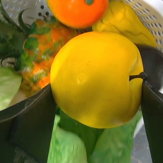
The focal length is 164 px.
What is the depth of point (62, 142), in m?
0.147
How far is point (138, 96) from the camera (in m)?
0.126
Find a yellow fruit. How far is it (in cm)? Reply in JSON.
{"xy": [95, 80], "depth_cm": 10.9}
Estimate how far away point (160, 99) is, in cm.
9.9
